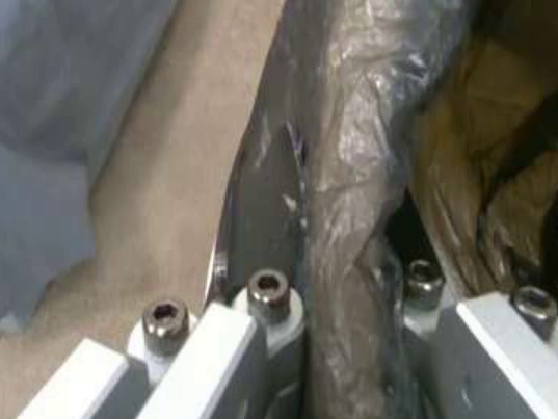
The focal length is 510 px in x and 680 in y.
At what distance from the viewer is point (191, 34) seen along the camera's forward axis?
811mm

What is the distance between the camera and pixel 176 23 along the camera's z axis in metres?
0.828

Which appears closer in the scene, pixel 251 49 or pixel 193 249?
pixel 193 249

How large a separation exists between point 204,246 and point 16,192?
0.251 metres

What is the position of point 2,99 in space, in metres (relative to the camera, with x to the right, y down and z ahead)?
(-0.218, -0.065, 0.388)

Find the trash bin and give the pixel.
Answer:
[359, 97]

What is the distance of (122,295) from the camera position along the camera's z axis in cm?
58.3

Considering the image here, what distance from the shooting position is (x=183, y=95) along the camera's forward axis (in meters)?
0.745

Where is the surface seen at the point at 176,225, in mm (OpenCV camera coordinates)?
(-127, 15, 631)

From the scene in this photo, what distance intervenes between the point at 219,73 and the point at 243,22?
0.333 feet

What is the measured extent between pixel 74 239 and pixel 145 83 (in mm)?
347

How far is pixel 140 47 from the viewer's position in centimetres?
61.2

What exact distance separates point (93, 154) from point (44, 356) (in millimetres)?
172

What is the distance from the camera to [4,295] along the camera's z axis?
1.417 ft

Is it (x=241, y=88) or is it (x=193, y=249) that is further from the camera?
(x=241, y=88)

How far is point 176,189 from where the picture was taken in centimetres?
65.7

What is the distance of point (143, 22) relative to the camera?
0.608 m

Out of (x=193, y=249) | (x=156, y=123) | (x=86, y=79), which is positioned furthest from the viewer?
(x=156, y=123)
